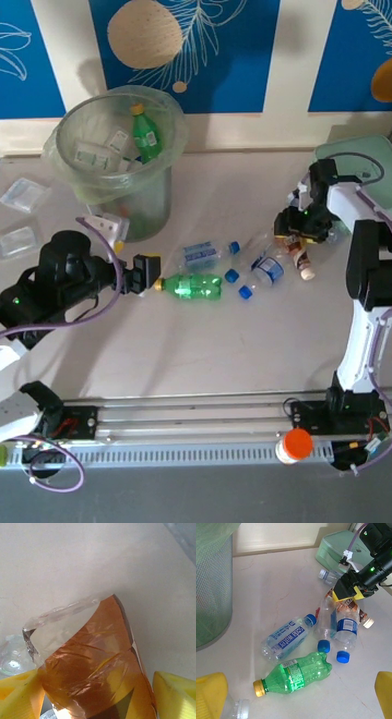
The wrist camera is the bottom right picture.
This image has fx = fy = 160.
[request] How wide does the hand have to open to take the yellow-capped bottle @ x=298, y=673, in cm?
[reply] approximately 5.8 cm
[request] Would you say the white-capped bottle @ x=237, y=708 or the labelled bottle @ x=286, y=639 is farther from the camera?
[reply] the labelled bottle
[request] I'd like the distance from the camera to the yellow-capped bottle @ x=298, y=673. In cm, please.
[reply] approximately 30.7 cm
[request] I need the length of the yellow-capped bottle @ x=298, y=673. In cm, please.
[reply] approximately 15.2 cm
[request] What's the distance between the white-capped bottle @ x=237, y=708 and the yellow-capped bottle @ x=298, y=673, in cm?
[reply] approximately 11.9 cm
